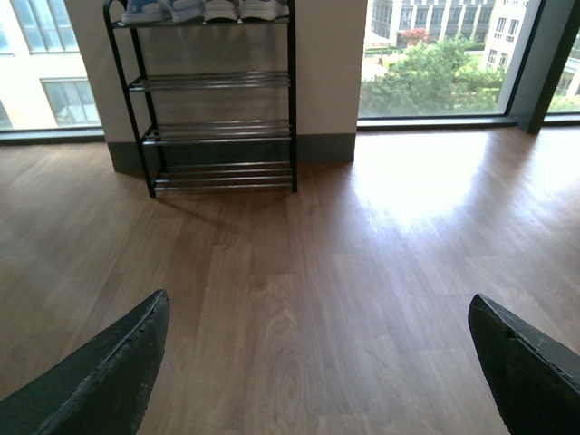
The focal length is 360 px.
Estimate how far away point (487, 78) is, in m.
1.563
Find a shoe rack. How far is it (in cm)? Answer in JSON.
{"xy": [276, 174], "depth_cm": 130.0}
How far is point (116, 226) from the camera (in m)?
1.046
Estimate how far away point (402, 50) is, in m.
1.490
